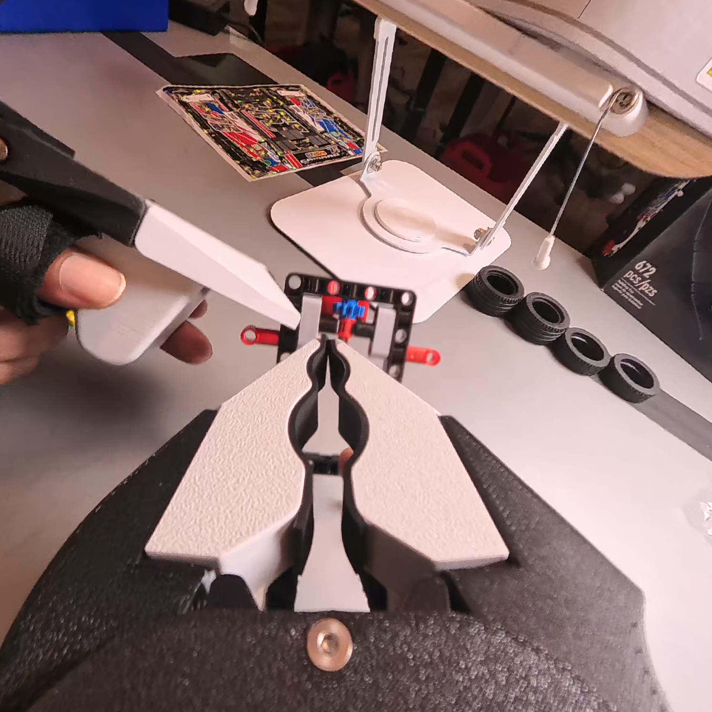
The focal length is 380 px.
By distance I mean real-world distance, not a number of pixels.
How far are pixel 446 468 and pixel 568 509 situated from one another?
0.216 meters

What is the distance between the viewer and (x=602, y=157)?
2.518 metres

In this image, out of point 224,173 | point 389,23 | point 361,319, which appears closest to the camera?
point 361,319

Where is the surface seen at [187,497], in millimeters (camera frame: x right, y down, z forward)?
(-33, 27, 70)

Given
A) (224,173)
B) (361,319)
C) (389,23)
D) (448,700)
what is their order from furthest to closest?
(224,173) > (389,23) > (361,319) > (448,700)

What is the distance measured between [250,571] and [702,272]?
0.456 m

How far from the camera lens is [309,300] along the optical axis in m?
0.158

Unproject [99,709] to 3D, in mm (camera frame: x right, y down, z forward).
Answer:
(-29, 40, 40)

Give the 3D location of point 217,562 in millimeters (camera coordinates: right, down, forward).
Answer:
(-23, 34, 60)

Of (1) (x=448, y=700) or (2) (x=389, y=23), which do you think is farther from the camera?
(2) (x=389, y=23)

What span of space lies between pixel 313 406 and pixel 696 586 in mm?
290

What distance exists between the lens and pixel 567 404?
0.307 m

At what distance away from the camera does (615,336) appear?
386 millimetres

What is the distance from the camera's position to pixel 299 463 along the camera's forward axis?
0.260 feet

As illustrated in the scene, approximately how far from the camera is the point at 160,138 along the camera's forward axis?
0.354 m

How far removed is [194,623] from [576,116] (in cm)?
28.7

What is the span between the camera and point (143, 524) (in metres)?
0.065

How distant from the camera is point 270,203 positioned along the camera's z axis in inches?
13.61

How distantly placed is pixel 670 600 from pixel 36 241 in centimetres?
35.1

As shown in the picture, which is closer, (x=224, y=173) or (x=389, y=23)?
(x=389, y=23)

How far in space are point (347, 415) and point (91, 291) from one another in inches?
3.60

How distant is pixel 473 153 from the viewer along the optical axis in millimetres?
1679

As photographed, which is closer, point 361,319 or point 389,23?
point 361,319
